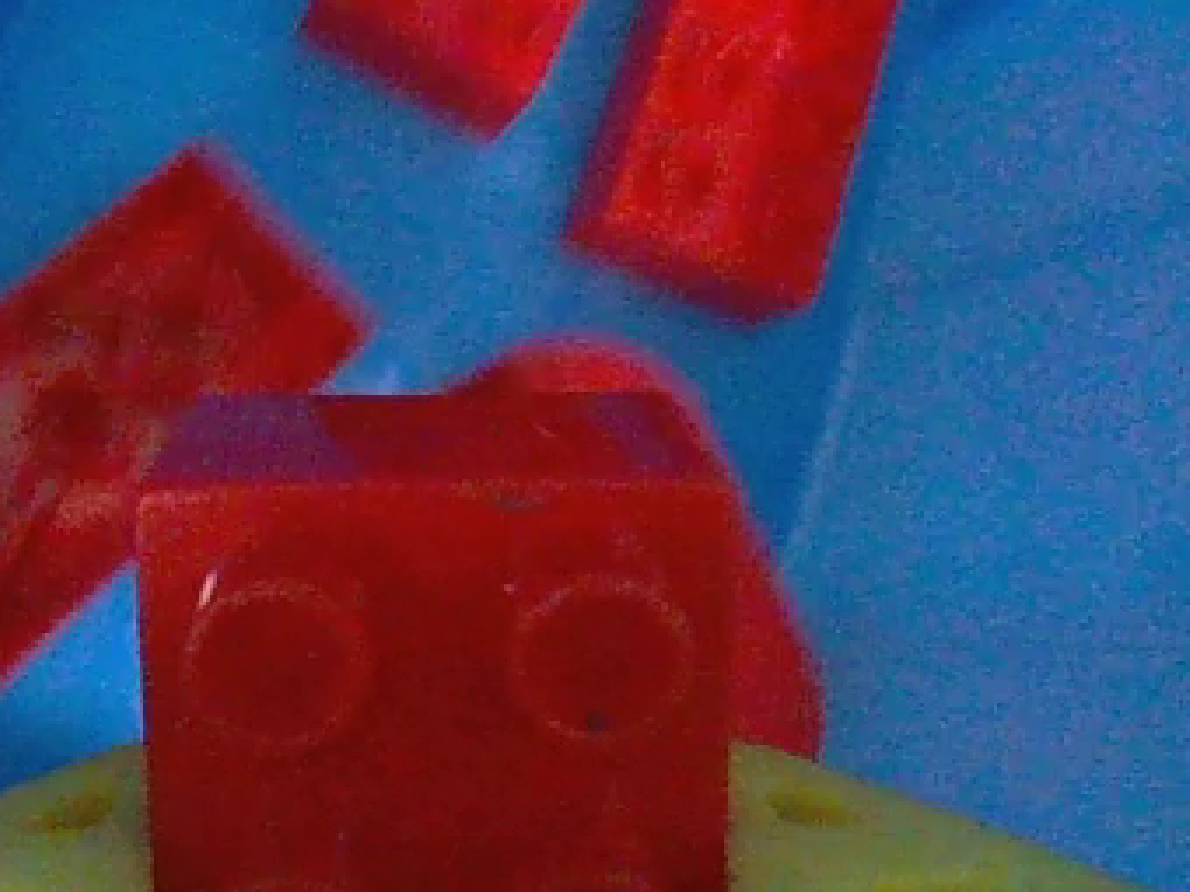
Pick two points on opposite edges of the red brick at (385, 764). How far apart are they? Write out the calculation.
Real span ≈ 2.6 cm
Opposite edges: (148, 764), (726, 764)
Span in the image = 726 - 148 = 578 px
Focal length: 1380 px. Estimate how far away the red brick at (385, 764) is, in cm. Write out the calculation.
Distance = focal length · real span / span in the image = 1380 · 2.6 / 578 = 6.2 cm
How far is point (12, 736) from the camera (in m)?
0.165
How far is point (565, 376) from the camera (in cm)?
16.0
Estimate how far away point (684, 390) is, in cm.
19.5
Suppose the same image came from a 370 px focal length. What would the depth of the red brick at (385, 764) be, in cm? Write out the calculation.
Distance = focal length · real span / span in the image = 370 · 2.6 / 578 = 1.7 cm
